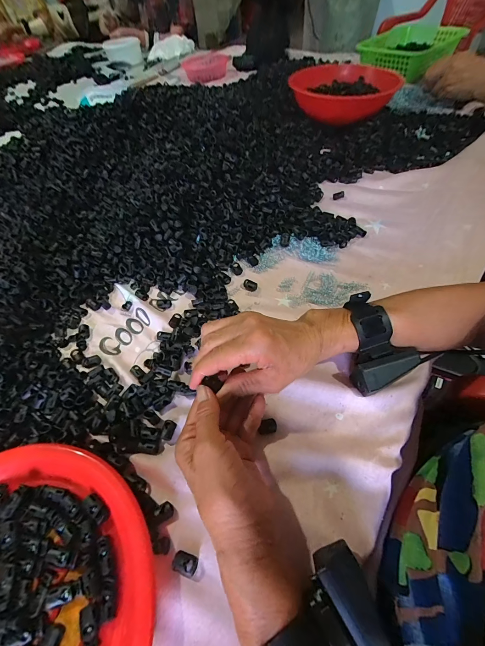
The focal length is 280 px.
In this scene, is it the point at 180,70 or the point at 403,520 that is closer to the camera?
the point at 403,520

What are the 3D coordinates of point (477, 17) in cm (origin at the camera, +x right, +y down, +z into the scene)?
(91.1, -118.1, 110.0)

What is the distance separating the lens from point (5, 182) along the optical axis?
0.524 m

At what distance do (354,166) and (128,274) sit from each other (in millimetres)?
474

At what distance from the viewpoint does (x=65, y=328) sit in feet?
1.302

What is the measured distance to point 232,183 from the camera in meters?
0.462

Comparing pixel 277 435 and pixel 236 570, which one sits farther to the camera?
pixel 277 435

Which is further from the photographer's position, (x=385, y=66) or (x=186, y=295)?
(x=385, y=66)

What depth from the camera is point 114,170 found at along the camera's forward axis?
0.528 metres

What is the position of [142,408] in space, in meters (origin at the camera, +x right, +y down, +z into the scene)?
(-0.113, 0.097, 0.317)

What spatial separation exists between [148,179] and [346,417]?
452mm

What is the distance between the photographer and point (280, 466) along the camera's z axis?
0.891ft

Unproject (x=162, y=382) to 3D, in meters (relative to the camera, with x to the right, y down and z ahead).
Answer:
(-0.095, 0.071, 0.333)

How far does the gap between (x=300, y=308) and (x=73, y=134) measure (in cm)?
55.1

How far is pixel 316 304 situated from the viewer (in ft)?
1.280

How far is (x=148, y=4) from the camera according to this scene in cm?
123.4

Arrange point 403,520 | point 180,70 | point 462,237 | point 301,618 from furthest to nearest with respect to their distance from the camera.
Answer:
point 180,70 → point 462,237 → point 403,520 → point 301,618

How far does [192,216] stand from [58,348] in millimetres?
276

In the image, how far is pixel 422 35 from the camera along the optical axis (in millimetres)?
817

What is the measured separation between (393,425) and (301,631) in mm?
188

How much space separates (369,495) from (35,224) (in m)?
0.619

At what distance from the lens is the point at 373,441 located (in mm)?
279

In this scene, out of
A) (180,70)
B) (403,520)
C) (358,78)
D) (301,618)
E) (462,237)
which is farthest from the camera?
(180,70)
